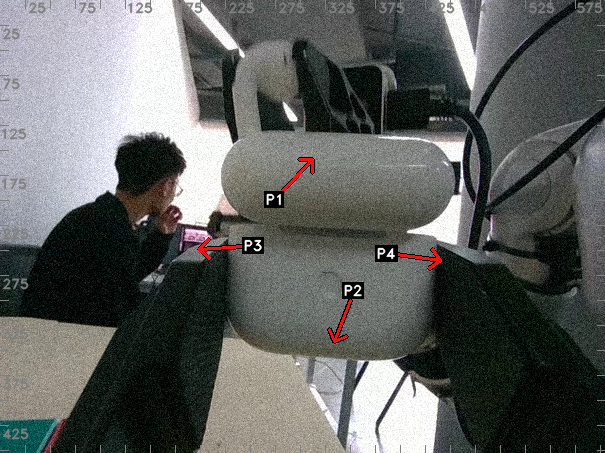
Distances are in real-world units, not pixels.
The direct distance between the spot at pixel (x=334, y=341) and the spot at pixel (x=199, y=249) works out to 39 millimetres.
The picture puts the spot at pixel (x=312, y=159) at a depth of 77 millimetres.
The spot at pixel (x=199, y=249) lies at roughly 91 millimetres from the camera.
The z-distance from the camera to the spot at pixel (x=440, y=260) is 88 millimetres.
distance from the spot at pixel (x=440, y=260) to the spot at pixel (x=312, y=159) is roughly 39 millimetres
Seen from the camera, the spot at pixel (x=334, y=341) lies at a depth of 84 millimetres.
